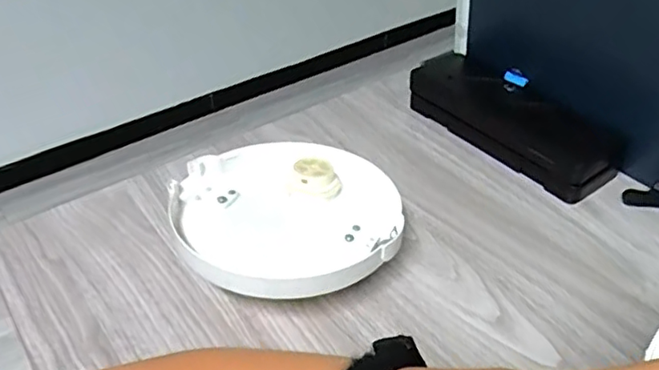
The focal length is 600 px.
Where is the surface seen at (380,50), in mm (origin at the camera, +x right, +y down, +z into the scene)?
(199, -529, 2365)

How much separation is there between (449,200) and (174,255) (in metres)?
0.283

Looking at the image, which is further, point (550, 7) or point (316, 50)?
point (316, 50)

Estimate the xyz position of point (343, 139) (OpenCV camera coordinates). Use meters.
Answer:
(0.017, -0.054, 0.713)

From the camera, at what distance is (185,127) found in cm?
198.9

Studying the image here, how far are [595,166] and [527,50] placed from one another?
16.7cm

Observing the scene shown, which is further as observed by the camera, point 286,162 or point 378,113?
point 378,113

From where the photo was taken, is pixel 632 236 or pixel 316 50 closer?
pixel 632 236

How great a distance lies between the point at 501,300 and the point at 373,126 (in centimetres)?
28.1

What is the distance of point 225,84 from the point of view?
1.994 metres

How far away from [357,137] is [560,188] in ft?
0.771

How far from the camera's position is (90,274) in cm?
54.5

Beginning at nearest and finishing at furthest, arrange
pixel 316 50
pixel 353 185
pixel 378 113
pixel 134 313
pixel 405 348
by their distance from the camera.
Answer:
pixel 405 348
pixel 134 313
pixel 353 185
pixel 378 113
pixel 316 50

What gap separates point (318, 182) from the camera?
0.572 meters

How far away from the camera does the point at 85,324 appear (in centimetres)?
50.8

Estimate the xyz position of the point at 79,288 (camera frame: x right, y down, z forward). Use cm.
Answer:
(-22.0, 9.2, 53.3)

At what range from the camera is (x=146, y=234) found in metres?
0.589

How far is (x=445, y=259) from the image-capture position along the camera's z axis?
0.561 metres

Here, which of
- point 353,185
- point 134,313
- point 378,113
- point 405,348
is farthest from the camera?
point 378,113

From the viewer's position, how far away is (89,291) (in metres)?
0.528

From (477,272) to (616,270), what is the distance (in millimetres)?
127

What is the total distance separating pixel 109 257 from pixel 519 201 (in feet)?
1.342

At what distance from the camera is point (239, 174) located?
1.966 feet
